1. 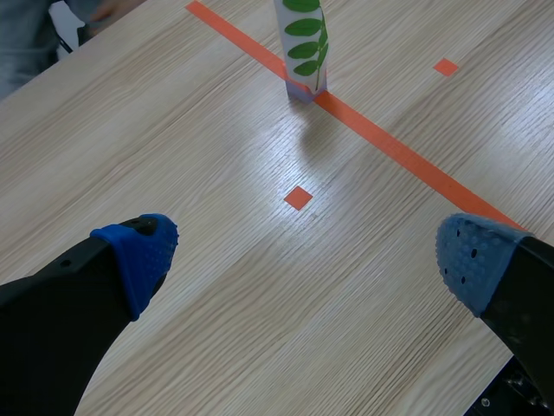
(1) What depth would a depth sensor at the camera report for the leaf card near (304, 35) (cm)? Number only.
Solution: 29.2
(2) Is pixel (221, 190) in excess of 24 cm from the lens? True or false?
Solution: true
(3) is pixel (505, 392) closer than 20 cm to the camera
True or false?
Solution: false
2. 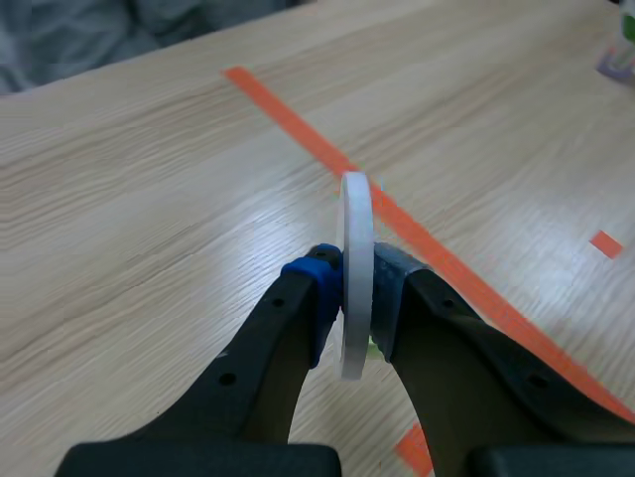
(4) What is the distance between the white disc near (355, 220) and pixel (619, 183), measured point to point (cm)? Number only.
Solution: 33.6
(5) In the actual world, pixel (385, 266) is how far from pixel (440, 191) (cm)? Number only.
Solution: 20.9
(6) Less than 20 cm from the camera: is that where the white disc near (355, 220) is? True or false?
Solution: true
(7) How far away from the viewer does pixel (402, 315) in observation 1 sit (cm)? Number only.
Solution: 27.0
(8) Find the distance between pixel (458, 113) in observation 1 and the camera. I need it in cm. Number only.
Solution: 33.3
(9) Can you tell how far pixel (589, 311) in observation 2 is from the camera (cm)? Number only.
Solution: 25.7
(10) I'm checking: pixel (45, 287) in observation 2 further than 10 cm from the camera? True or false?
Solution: true
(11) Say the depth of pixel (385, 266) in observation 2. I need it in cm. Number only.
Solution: 11.4
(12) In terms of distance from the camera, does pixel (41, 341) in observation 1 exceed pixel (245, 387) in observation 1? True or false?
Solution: false
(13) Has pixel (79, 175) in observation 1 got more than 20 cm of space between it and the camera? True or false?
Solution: true
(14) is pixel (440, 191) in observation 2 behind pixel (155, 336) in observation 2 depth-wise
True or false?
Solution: true
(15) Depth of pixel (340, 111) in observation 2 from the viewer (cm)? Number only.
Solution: 34.4
